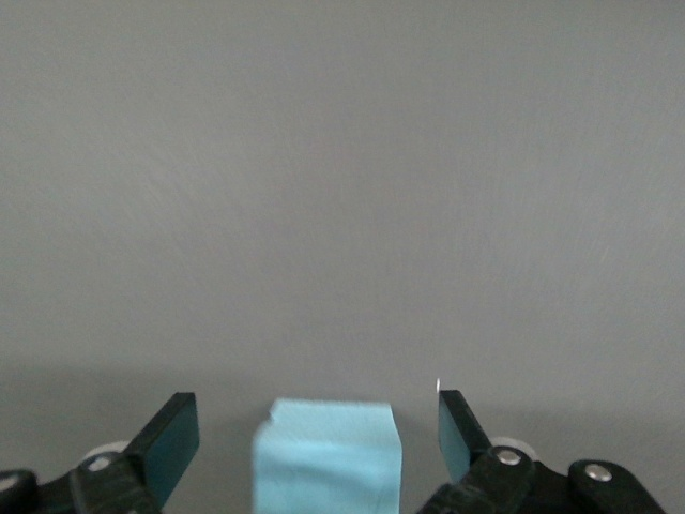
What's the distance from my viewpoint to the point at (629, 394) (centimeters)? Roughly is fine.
Around 21 cm.

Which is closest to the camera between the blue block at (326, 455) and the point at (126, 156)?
The blue block at (326, 455).

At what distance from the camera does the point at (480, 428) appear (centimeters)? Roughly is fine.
Around 12 cm.

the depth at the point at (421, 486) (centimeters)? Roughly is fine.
Around 21 cm.

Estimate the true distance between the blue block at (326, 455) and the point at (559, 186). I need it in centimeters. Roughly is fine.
Around 18 cm.

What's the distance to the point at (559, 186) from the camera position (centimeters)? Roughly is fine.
Around 22 cm.

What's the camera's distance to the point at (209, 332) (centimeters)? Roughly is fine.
Around 22 cm.

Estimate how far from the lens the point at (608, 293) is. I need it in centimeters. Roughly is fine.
Around 22 cm.

